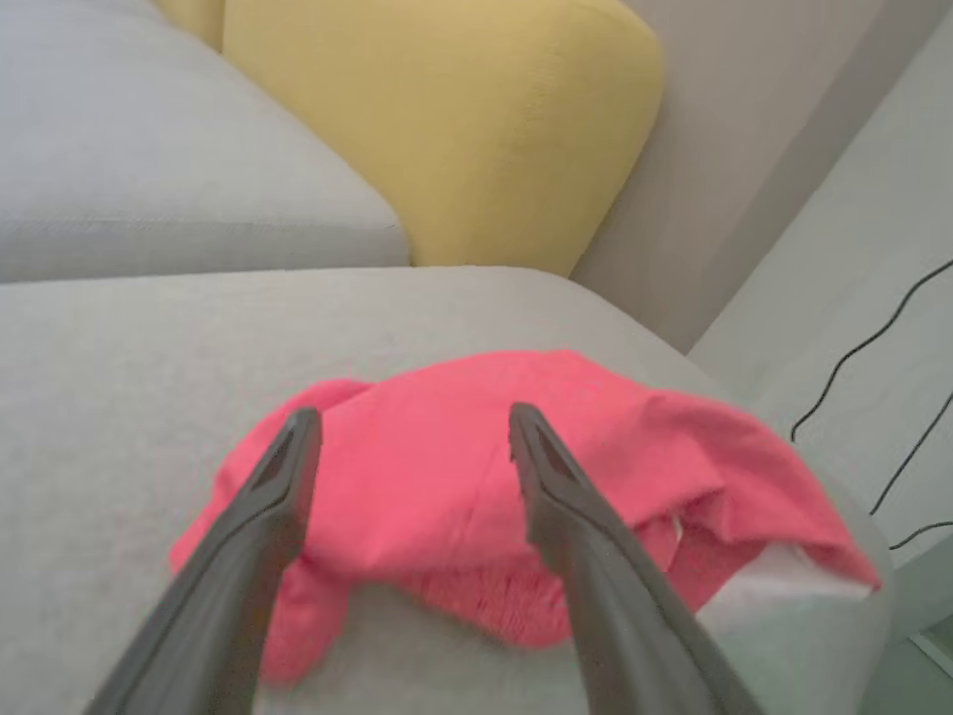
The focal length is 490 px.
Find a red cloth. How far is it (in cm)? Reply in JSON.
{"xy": [418, 524], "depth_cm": 16.5}
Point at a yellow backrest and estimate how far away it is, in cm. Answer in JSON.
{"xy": [479, 100], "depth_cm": 64.0}
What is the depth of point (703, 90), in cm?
70.0
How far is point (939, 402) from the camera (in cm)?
70.6
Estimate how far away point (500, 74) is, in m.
0.613
